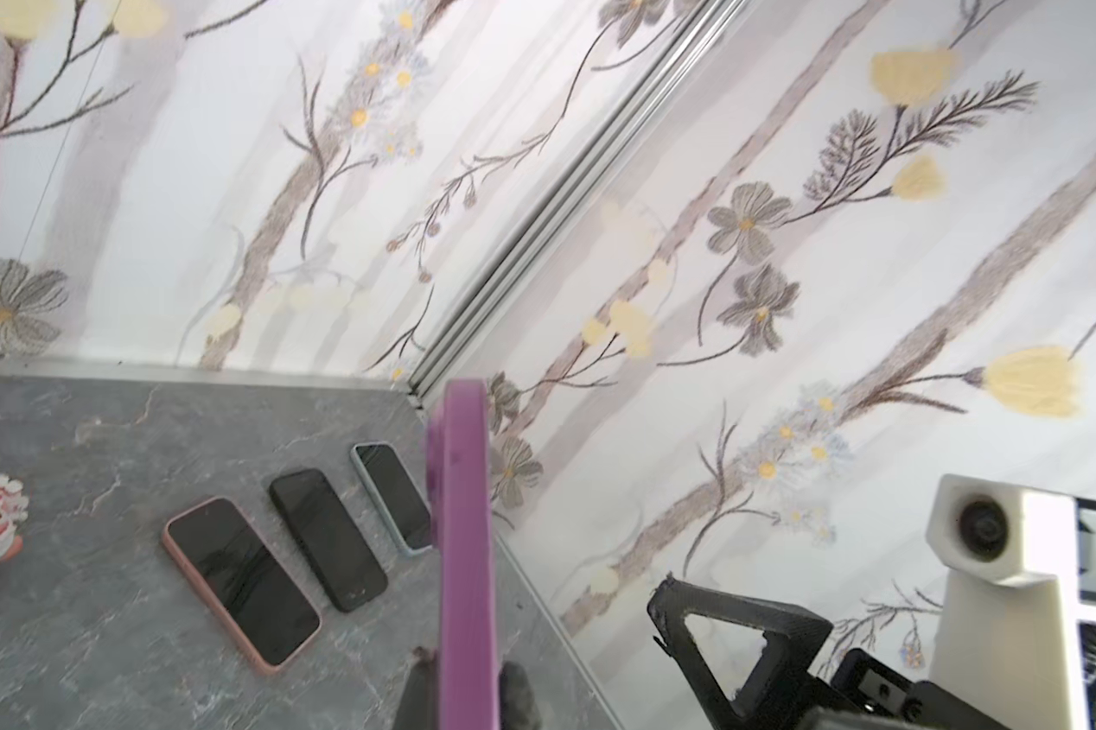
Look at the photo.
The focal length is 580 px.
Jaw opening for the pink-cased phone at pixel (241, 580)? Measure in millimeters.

The pink-cased phone at pixel (241, 580): about 68 mm.

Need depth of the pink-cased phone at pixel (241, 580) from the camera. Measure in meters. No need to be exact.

Approximately 0.50 m.

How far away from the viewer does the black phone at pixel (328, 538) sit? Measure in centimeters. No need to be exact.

Looks like 60 cm.

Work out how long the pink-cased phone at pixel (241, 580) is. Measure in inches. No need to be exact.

It's 6 in long.

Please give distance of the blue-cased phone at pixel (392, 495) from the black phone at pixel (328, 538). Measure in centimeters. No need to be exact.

About 13 cm.

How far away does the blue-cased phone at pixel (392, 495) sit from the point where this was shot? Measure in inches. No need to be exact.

28 in, roughly.

